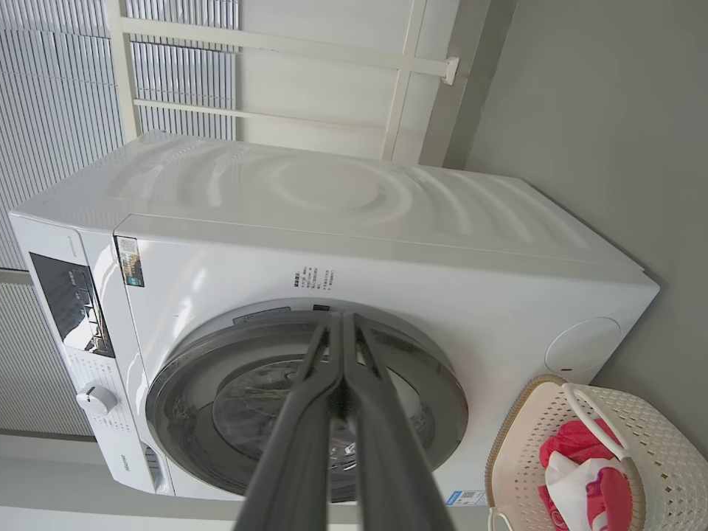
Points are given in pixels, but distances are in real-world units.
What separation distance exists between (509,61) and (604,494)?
3.343 feet

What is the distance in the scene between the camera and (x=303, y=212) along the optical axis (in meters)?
0.52

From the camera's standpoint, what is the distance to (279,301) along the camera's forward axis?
0.45 m

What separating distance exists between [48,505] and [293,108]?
2.22 meters

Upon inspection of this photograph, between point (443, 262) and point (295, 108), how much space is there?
1068mm

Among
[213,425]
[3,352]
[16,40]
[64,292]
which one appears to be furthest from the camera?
[3,352]

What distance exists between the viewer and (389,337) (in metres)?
0.43

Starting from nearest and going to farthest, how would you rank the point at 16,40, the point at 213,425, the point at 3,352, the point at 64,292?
the point at 64,292 → the point at 213,425 → the point at 16,40 → the point at 3,352

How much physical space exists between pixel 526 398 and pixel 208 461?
521mm

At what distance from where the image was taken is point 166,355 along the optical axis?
1.563 feet

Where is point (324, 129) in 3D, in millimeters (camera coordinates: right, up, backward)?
(-110, 493, -1357)

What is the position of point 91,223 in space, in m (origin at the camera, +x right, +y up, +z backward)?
(-0.297, 0.049, -0.395)

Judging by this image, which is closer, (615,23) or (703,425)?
(703,425)

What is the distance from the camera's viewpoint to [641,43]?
23.90 inches

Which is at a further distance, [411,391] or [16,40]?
[16,40]

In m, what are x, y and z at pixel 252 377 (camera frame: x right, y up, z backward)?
(-0.151, -0.165, -0.519)

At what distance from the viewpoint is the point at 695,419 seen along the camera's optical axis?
446 mm

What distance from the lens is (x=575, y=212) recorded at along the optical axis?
70.6 cm

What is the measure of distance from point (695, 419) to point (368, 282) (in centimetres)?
44.3

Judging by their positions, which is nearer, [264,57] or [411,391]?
[411,391]

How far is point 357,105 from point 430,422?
3.688 ft

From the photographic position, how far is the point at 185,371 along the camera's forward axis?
0.44 metres

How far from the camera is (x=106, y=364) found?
477 mm
